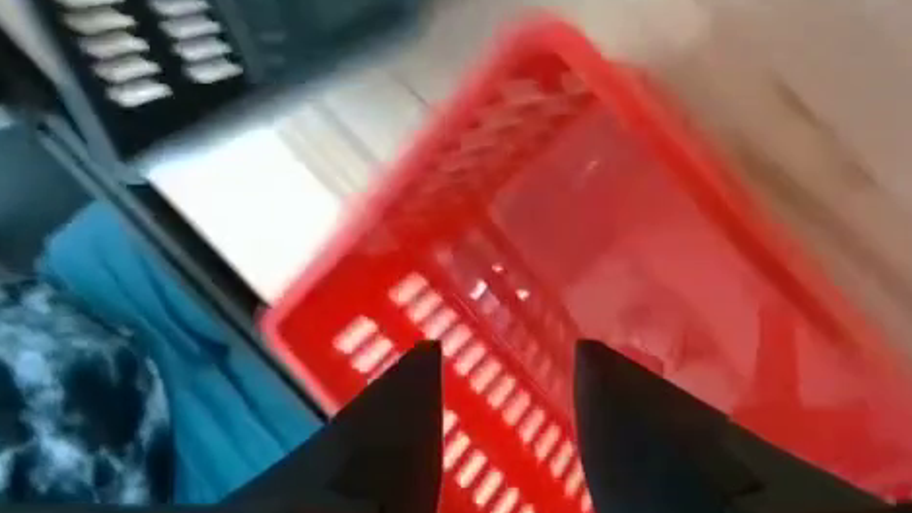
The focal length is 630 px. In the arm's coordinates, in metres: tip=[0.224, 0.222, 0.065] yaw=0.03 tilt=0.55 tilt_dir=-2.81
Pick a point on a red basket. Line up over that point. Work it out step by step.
Red basket: pixel (559, 224)
Where the gripper would land: (637, 223)
Error right in the picture: about -0.020 m
Error up in the picture: about -0.004 m
Picture right, in the arm's axes = (cos(yaw), sin(yaw)) = (cos(0.03), sin(0.03)) = (1.000, 0.030)
Picture up, in the arm's axes = (-sin(yaw), cos(yaw)) = (-0.030, 1.000)
Move = error right * picture right + error up * picture up = -0.020 * (1.000, 0.030) + (-0.004) * (-0.030, 1.000) = (-0.020, -0.005) m
Goal = tip + move = (0.224, 0.222) + (-0.020, -0.005) = (0.204, 0.217) m
Distance to move = sqrt((-0.020)^2 + (-0.005)^2) = 0.021 m
Lined up already (within 0.02 m)? 0.021 >= 0.02, so no
